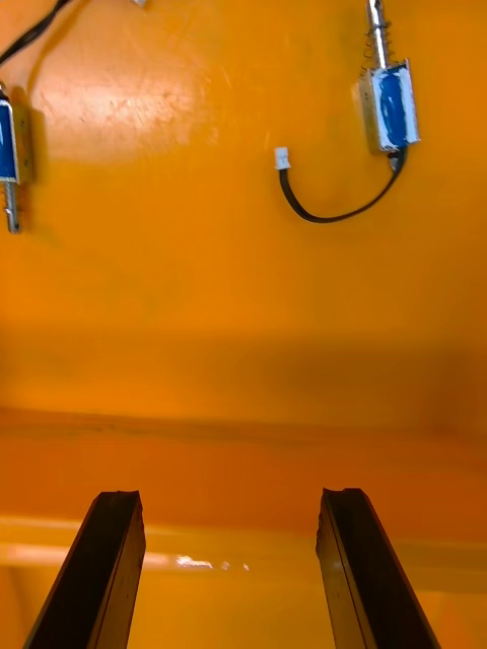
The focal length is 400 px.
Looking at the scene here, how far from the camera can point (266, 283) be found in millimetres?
191

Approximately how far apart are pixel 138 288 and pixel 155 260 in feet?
0.056

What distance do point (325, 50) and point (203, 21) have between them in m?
0.048

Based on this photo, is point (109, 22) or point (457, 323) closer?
point (109, 22)

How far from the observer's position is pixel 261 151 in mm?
169

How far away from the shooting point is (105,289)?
19.4 cm

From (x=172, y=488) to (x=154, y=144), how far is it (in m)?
0.153

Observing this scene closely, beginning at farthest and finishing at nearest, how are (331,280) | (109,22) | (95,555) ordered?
(331,280)
(109,22)
(95,555)

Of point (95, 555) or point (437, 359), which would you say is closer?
point (95, 555)

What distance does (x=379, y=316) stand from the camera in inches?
7.72

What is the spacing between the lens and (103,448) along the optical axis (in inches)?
8.03

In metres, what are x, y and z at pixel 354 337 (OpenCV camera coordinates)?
(0.061, 0.011, 0.201)

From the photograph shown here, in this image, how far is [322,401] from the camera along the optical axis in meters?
0.215

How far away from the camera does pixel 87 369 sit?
0.211m

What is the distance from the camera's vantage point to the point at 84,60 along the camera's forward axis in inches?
6.18

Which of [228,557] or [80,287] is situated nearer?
[228,557]

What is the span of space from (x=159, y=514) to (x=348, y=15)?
0.215m

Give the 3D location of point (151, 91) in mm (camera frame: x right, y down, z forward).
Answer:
(-33, -91, 161)

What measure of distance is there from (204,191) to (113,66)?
6.0 centimetres

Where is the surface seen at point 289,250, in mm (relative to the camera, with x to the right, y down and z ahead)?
(26, -29, 185)

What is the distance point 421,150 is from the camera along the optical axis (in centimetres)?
16.7

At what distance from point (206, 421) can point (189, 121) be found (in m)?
0.151

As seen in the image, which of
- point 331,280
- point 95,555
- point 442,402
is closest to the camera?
point 95,555
